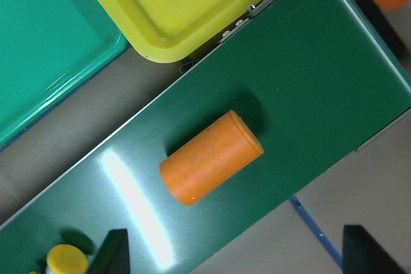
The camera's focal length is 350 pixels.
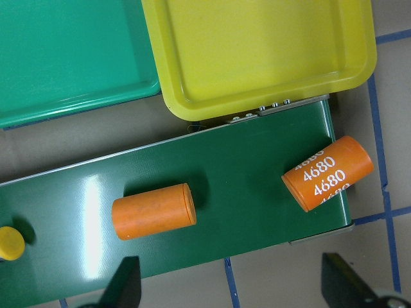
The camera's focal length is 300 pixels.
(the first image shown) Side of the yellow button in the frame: left.
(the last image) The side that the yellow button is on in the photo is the left.
